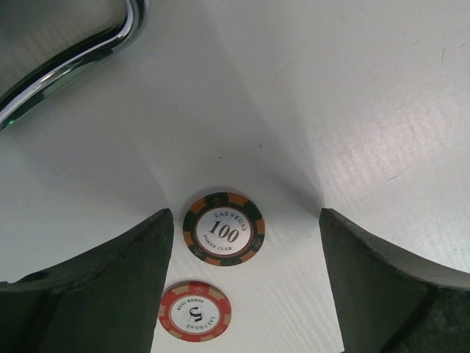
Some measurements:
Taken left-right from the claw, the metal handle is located 67 millimeters left.
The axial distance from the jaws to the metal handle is 27 millimeters.
